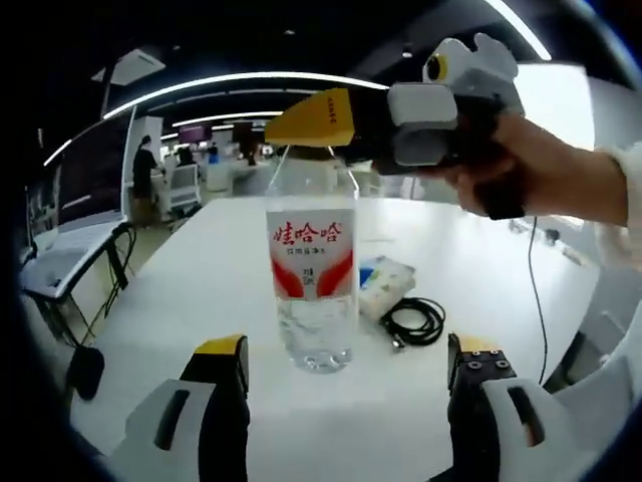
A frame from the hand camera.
[request] What's the spatial distance between the point at (x=322, y=383) and the white table at pixel (x=201, y=301)?
[A] 16cm
[B] 26cm
[reply] [B] 26cm
[request] Let me know the depth of the white table at pixel (x=201, y=301).
[A] 55cm
[B] 31cm
[reply] [B] 31cm
[request] Give me the depth of the point at (x=172, y=272).
[A] 37cm
[B] 61cm
[C] 99cm
[D] 23cm
[reply] [A] 37cm
[request] Can you tell me whether the point at (x=354, y=409) or the point at (x=292, y=180) is closer to the camera?
[A] the point at (x=354, y=409)
[B] the point at (x=292, y=180)
[reply] [B] the point at (x=292, y=180)
[request] Tell me how far into the scene the point at (x=246, y=301) sits, measured from the camera.
[A] 34cm
[B] 52cm
[reply] [A] 34cm
[request] Say which is nearer to the lens: the point at (x=224, y=332) or the point at (x=399, y=201).
[A] the point at (x=399, y=201)
[B] the point at (x=224, y=332)
[reply] [B] the point at (x=224, y=332)
[request] How far from the camera would you say the point at (x=322, y=383) is?
[A] 13cm
[B] 37cm
[C] 22cm
[D] 63cm
[reply] [C] 22cm
[request] Taking depth into account, what's the distance between the point at (x=172, y=272) and the point at (x=399, y=201)?
[A] 77cm
[B] 119cm
[reply] [B] 119cm
